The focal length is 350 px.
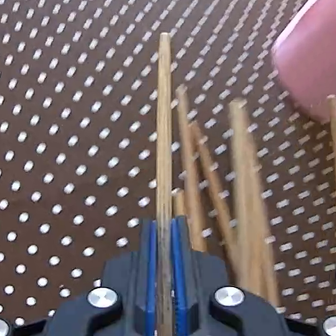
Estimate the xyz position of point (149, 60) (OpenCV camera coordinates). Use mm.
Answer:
(-11, -64, 203)

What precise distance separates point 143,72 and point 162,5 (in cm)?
5.6

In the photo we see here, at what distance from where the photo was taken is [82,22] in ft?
0.65

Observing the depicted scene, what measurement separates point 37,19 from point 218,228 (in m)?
0.16

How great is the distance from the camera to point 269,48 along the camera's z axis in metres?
0.23

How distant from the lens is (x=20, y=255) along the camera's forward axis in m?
0.15

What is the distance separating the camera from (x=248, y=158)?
0.20m

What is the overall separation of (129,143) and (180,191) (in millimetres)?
37

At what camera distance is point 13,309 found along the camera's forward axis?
146mm

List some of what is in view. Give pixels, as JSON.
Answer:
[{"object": "single chopstick", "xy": [163, 123]}]

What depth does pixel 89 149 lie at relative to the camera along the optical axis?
0.18 meters

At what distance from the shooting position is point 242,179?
0.19 metres

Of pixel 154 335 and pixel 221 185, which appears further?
pixel 221 185

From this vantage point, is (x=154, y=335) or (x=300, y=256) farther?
(x=300, y=256)

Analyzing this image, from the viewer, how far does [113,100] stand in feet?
0.62

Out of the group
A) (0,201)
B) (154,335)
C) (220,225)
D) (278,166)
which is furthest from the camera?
(278,166)

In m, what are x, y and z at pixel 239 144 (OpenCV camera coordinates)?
(0.041, -0.013, 0.199)
